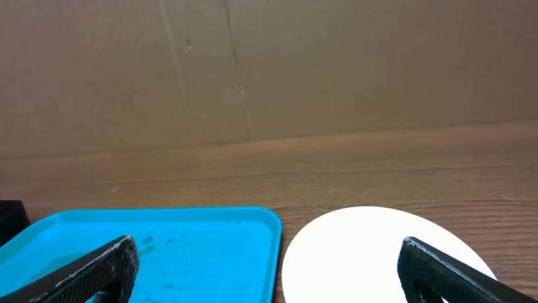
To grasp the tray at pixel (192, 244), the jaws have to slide left.
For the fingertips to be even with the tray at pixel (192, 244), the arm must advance 20 cm.
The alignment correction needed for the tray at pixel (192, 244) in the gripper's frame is 10 cm left and 19 cm down.
